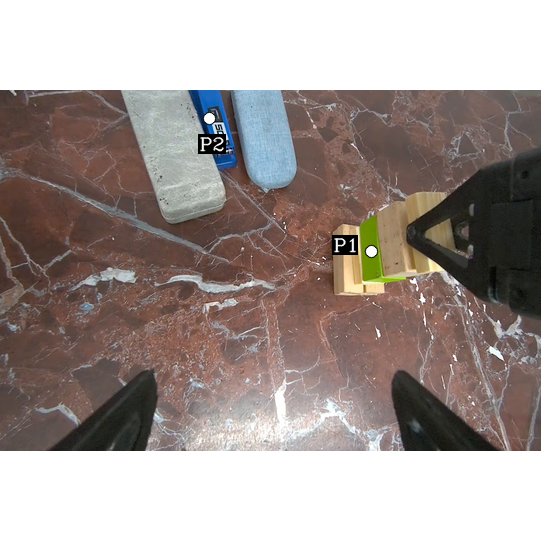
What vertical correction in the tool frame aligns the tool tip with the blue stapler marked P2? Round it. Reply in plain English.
On the wrist cam picture, the blue stapler marked P2 is away from where the fingers aim, vertically, by 0.10m up.

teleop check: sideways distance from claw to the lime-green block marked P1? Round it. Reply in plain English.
The off-center distance of the lime-green block marked P1 from the gripper centerline is 0.10m right.

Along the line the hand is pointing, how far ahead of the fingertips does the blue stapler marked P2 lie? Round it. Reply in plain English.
The approach-axis offset between the TCP and the blue stapler marked P2 is 0.22m.

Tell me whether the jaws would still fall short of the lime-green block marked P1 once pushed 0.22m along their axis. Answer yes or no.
No.

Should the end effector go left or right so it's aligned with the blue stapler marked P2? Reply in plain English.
The blue stapler marked P2 lies to the gripper's left.

